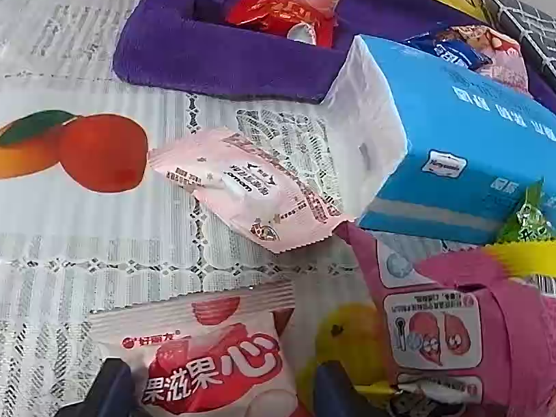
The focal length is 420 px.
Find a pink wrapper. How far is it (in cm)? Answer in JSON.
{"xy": [246, 186], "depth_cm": 15.7}
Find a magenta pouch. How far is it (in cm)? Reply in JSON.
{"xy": [474, 353], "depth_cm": 9.2}
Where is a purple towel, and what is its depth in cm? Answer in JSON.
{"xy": [174, 42], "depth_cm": 19.4}
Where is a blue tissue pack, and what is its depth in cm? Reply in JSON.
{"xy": [440, 150], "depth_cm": 13.9}
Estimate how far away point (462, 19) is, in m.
0.336
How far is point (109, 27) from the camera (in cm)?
24.2
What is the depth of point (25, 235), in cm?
15.2
